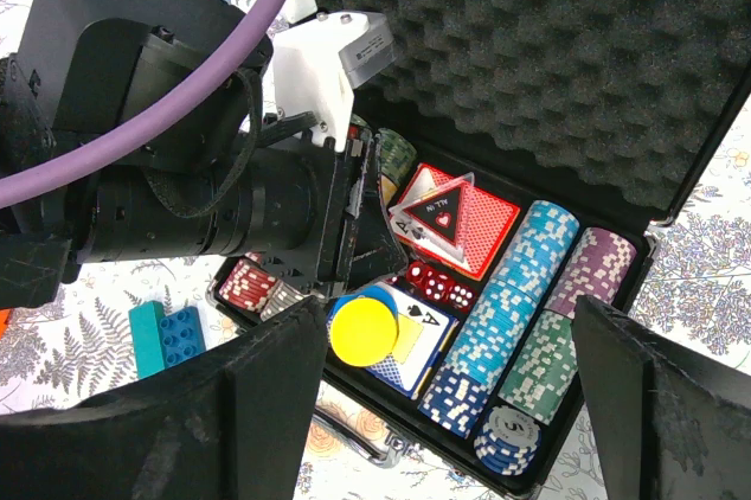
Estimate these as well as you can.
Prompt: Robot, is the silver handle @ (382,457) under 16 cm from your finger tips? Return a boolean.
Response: False

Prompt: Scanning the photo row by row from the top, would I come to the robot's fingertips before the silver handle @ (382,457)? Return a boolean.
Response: True

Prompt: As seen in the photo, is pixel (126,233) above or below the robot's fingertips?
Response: Above

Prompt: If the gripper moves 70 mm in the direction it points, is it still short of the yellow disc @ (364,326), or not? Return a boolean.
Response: True

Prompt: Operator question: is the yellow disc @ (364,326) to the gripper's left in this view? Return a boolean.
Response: True

